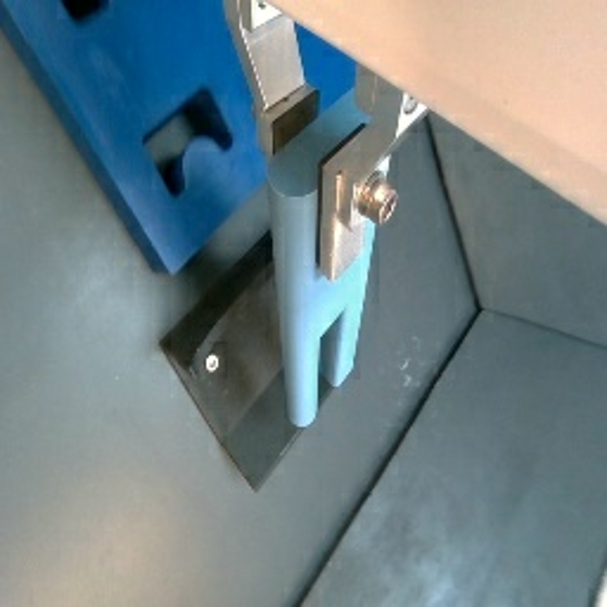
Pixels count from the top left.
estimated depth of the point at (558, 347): 454 mm.
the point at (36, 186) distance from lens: 224 mm.
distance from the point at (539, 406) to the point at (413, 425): 152 mm.
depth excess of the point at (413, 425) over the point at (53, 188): 178 mm.
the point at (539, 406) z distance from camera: 422 mm.
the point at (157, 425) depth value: 270 mm.
